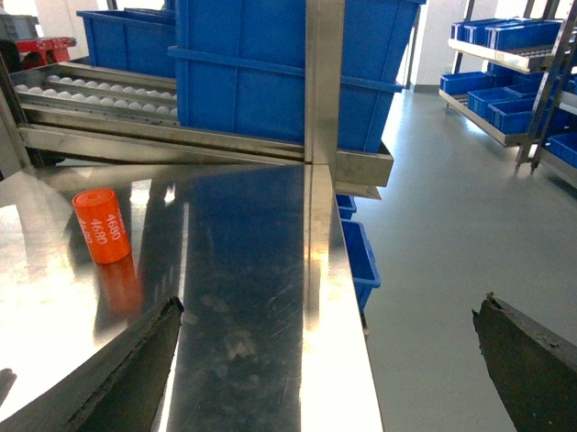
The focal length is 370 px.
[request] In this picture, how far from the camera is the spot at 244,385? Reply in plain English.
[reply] The camera is separated from the spot at 244,385 by 31.0 centimetres.
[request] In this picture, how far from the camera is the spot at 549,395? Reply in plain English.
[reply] The camera is separated from the spot at 549,395 by 7.2 centimetres.
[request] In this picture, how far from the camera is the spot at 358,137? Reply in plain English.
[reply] The camera is separated from the spot at 358,137 by 81.5 centimetres.
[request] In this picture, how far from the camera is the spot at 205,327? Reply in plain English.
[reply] The camera is separated from the spot at 205,327 by 36.9 centimetres.
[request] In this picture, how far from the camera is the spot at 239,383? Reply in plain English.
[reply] The camera is separated from the spot at 239,383 by 31.2 centimetres.
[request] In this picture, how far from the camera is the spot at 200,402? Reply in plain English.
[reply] The camera is separated from the spot at 200,402 by 29.7 centimetres.
